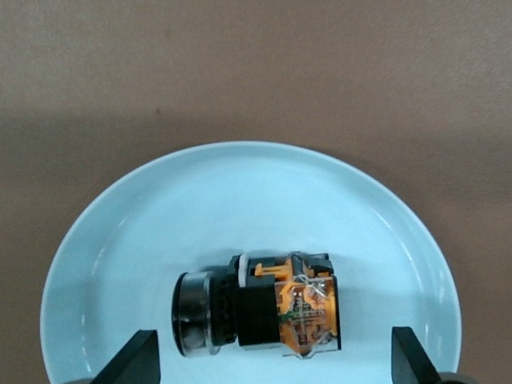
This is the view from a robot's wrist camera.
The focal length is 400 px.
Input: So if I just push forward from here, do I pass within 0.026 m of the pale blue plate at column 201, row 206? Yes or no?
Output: no
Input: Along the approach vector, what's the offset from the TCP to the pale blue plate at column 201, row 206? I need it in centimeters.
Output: around 1.8 cm
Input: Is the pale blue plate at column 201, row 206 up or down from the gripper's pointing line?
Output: up
